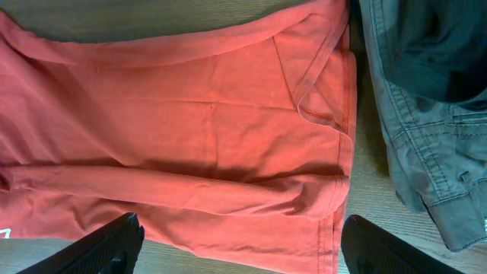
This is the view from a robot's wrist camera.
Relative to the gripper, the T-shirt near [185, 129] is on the left.
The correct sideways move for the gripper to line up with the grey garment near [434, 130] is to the right.
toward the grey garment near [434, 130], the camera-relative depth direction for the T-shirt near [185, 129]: closer
